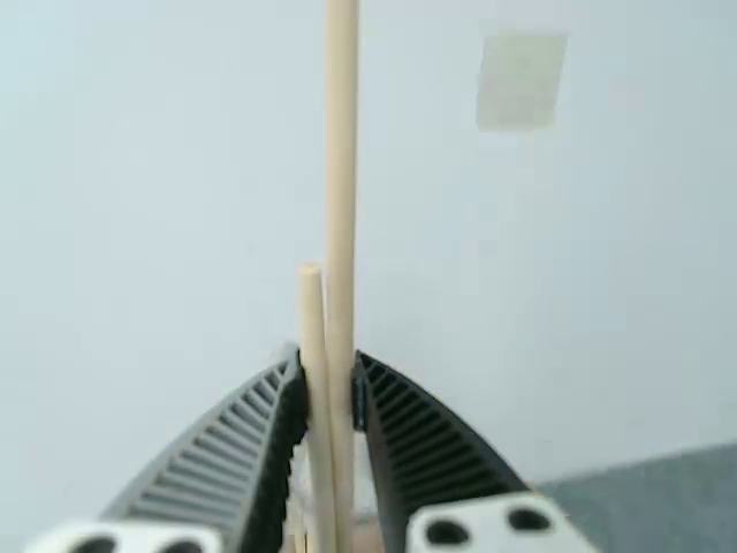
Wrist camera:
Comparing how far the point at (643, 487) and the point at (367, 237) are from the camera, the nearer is the point at (367, 237).
